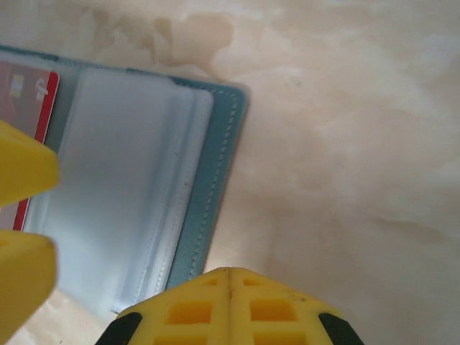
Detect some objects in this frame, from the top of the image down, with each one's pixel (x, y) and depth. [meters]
1. red bank card: [27, 94]; 0.135 m
2. teal leather card holder: [145, 157]; 0.117 m

